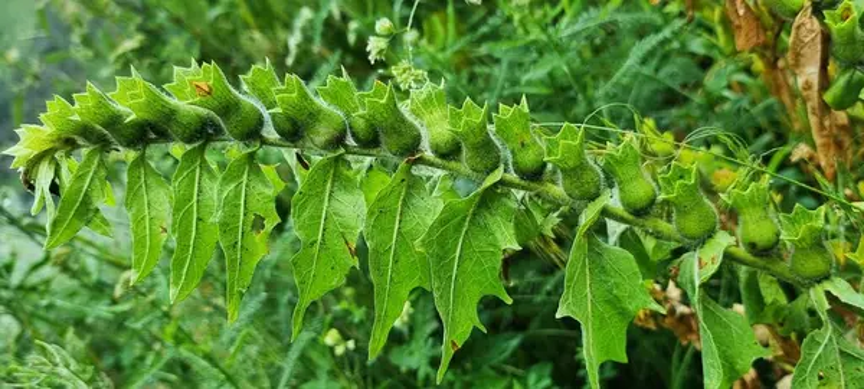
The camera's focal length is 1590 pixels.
**Question:** What is the distance between the camera and the green seed capsule at pixel (166, 111)? Use a full sentence.
**Answer:** The green seed capsule at pixel (166, 111) sits 39.9 cm from the camera.

**Question:** I'd like to know the distance between the cluster of seed capsules at pixel (409, 137) and the plant stem at pixel (559, 198). Use a full sentence.
**Answer:** From the cluster of seed capsules at pixel (409, 137) to the plant stem at pixel (559, 198) it is 4.4 cm.

**Question:** Determine the physical width of the large green leaf at pixel (468, 260). Use a full sentence.
**Answer:** The real-world width of the large green leaf at pixel (468, 260) is close to 2.1 cm.

**Question:** The green seed capsule at pixel (166, 111) or the large green leaf at pixel (468, 260): which one's larger? Use a full sentence.
**Answer:** Going by longest dimension, the larger of the green seed capsule at pixel (166, 111) and the large green leaf at pixel (468, 260) is the large green leaf.

**Question:** Estimate the actual length of the cluster of seed capsules. Use a full sentence.
**Answer:** The longest visible dimension of the cluster of seed capsules is 19.7 cm.

